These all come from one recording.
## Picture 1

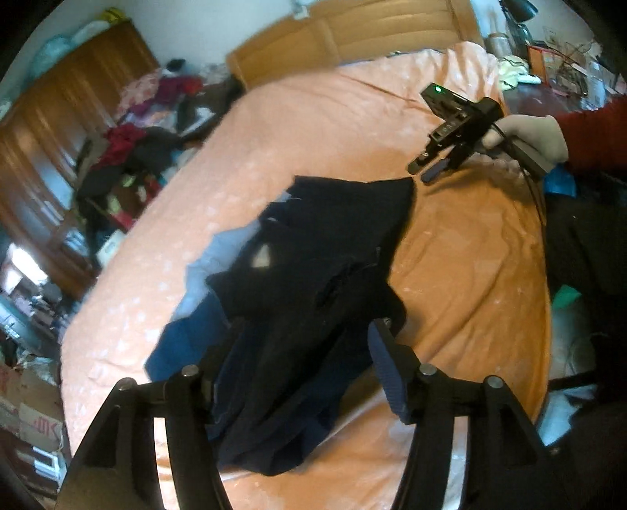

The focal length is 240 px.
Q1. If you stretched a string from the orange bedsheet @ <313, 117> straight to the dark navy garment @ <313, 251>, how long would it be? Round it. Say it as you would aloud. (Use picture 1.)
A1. Forty-five centimetres.

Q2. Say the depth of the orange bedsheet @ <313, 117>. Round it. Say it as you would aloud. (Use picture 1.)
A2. Fifty-seven centimetres.

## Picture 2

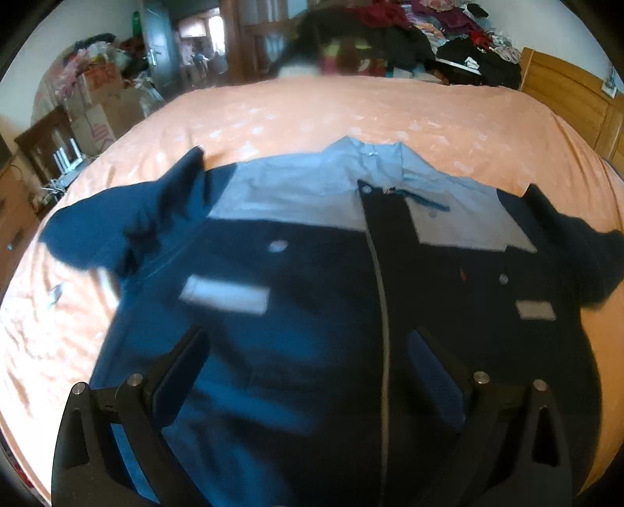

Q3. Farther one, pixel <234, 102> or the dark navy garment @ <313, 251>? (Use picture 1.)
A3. Pixel <234, 102>.

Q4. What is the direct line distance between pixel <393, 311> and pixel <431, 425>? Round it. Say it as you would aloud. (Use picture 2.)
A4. Ten centimetres.

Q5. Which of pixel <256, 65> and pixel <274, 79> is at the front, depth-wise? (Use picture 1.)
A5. Pixel <274, 79>.

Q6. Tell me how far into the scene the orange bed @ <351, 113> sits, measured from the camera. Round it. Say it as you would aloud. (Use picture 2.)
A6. Fifty-one centimetres.

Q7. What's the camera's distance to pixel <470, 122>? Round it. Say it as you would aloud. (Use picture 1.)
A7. Twenty-four centimetres.

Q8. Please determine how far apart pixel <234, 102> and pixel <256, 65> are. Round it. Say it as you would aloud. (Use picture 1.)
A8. Forty-three centimetres.

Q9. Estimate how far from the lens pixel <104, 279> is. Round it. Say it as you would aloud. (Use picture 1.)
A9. Sixty-six centimetres.

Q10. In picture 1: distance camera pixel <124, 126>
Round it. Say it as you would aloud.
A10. One hundred one centimetres.

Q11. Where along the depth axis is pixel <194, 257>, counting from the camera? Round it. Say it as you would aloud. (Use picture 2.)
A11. Twenty-two centimetres.

